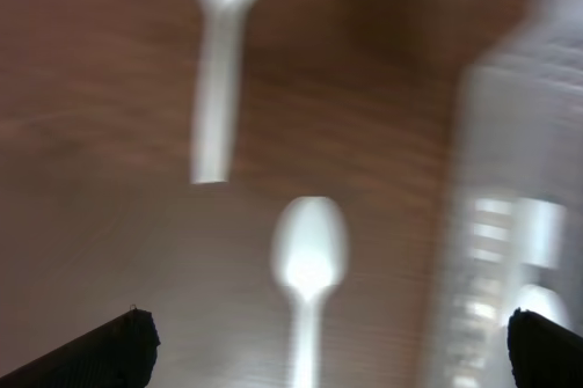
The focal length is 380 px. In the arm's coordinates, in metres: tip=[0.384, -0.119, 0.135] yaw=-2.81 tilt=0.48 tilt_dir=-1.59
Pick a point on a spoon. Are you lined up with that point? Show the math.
Spoon: at (308, 255)
Where the gripper would land: (285, 250)
Offset right in the image: about 0.015 m
Offset up in the image: about -0.003 m
Image right, in the arm's axes = (cos(yaw), sin(yaw)) = (cos(-2.81), sin(-2.81)) = (-0.946, -0.326)
Image up, in the arm's axes = (-sin(yaw), cos(yaw)) = (0.326, -0.946)
Move = offset right * image right + offset up * image up = 0.015 * (-0.946, -0.326) + (-0.003) * (0.326, -0.946) = (-0.015, -0.002) m
Target = tip + move = (0.384, -0.119) + (-0.015, -0.002) = (0.369, -0.121) m
Length of the move = sqrt((-0.015)^2 + (-0.002)^2) = 0.015 m
Lined up (within 0.02 m)? 0.015 < 0.02, so yes
